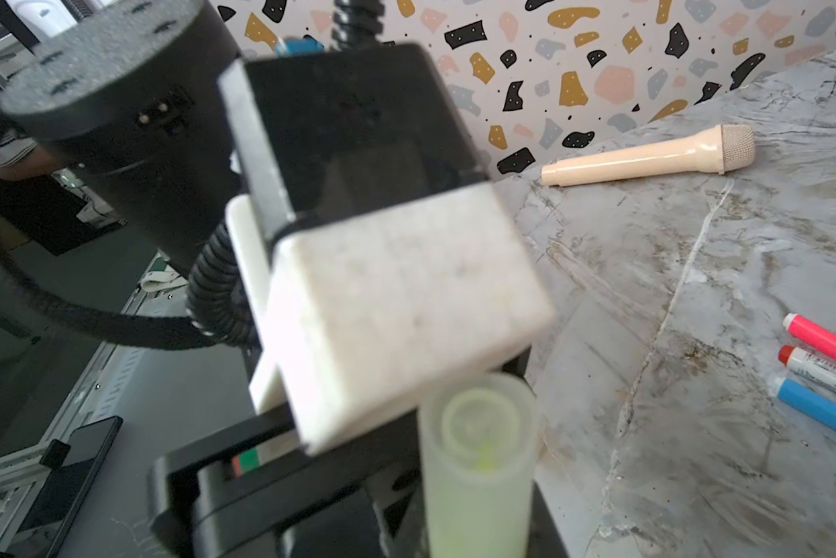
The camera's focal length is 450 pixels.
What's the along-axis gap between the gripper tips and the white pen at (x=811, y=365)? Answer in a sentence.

The fingertips would draw level with the white pen at (x=811, y=365) after a forward move of 19.4 cm.

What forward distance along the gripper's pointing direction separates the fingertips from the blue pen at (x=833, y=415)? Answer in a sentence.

Measured along the approach axis, the fingertips are short of the blue pen at (x=833, y=415) by 16.2 cm.

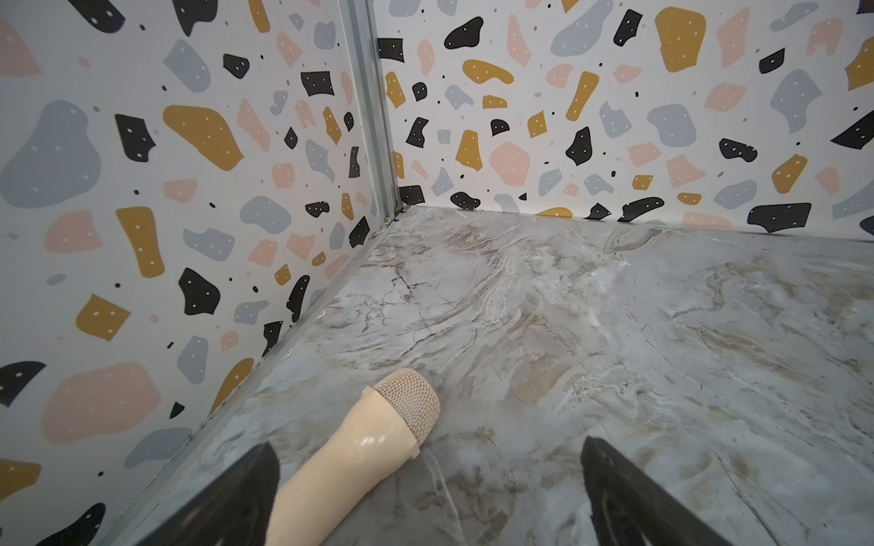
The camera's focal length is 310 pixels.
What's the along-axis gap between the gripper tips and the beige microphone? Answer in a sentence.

The fingertips would draw level with the beige microphone after a forward move of 5.4 cm.

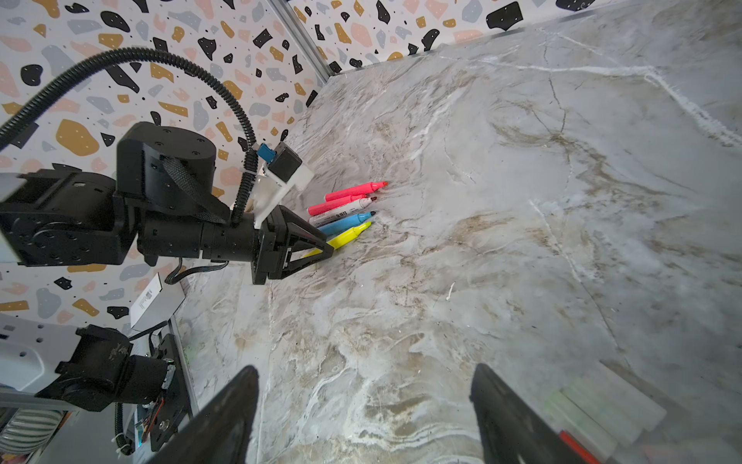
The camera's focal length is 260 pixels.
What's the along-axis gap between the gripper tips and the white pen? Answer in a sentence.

The fingertips would draw level with the white pen after a forward move of 30.2 cm.

